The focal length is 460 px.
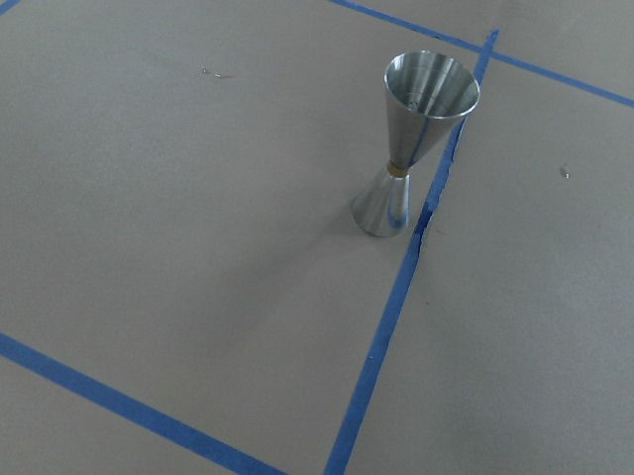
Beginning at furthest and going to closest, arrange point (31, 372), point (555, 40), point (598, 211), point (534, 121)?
point (555, 40) > point (534, 121) > point (598, 211) > point (31, 372)

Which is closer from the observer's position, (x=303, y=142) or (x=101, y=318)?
(x=101, y=318)

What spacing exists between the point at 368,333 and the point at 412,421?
2.16 inches

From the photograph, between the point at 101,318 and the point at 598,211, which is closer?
the point at 101,318

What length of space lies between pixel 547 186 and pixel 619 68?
0.187 metres

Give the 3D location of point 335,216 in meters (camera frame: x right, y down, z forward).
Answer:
(0.013, -0.017, 0.325)

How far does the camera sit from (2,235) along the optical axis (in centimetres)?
29.3

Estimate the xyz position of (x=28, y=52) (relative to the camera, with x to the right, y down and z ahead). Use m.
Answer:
(-0.239, -0.155, 0.379)

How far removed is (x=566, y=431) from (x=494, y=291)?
3.57 inches

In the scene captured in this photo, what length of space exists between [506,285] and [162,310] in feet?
0.730

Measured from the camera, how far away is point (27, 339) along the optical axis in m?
0.261

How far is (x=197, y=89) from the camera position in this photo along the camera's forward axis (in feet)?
1.228

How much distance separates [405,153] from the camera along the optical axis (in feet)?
0.837

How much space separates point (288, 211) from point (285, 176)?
0.030 m

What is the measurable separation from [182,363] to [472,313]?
0.594 ft

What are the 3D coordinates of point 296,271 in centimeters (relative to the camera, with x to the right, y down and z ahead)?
(-1.4, 2.1, 30.0)

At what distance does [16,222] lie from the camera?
29.8cm

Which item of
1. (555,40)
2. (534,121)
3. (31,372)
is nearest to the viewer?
(31,372)

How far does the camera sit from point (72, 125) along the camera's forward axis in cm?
34.4

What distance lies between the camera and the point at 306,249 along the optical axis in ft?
1.012

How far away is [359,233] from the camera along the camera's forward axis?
32.0cm

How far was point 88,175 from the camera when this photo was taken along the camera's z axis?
322 millimetres

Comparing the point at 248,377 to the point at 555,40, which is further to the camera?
the point at 555,40
